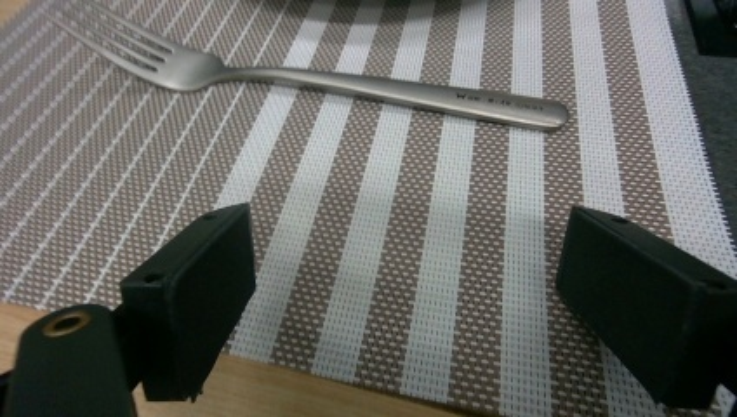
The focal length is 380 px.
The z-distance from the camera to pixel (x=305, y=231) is 4.5 in.
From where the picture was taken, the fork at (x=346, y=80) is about 5.6 in away.
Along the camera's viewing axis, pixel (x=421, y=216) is 4.5 in out.
